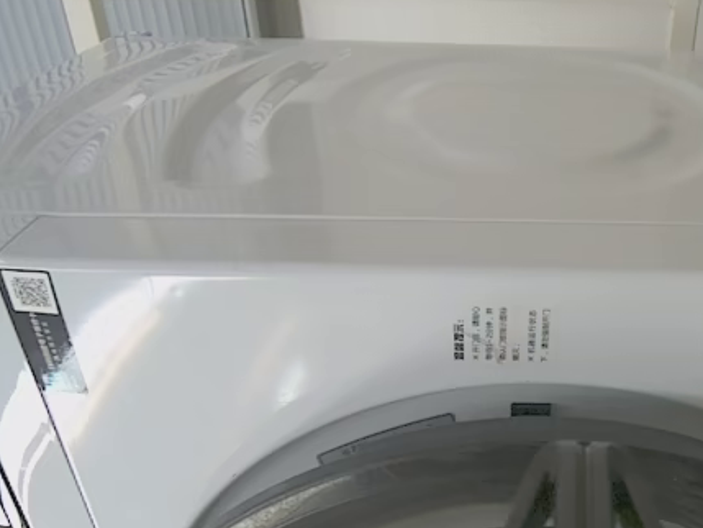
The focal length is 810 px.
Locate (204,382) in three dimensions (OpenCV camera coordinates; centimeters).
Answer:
(-6.6, 5.7, 40.0)

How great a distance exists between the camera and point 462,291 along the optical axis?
35.1 cm

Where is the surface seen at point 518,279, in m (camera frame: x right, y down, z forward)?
(0.072, 0.007, 0.343)

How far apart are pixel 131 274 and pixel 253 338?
0.057 meters

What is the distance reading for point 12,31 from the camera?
4.111ft

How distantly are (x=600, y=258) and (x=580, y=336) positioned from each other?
0.127 ft

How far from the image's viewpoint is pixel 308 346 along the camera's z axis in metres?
0.377

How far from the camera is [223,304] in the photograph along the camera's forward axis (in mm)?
380

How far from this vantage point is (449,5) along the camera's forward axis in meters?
1.100

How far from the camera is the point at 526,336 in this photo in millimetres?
352

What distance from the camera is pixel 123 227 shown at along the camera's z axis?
397 mm

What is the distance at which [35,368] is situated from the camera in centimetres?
40.6

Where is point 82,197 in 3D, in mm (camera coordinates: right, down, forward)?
(-123, -30, 425)

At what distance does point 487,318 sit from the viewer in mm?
354
